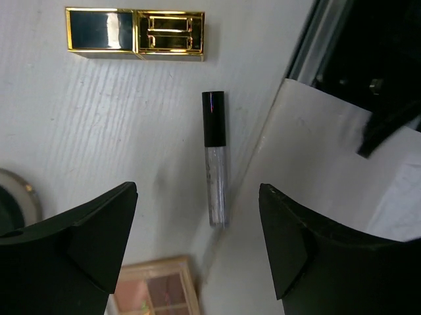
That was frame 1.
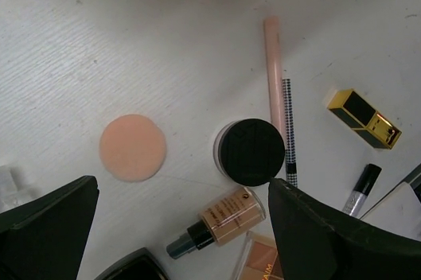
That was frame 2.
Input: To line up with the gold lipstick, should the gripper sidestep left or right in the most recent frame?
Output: right
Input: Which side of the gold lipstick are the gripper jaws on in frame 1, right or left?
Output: right
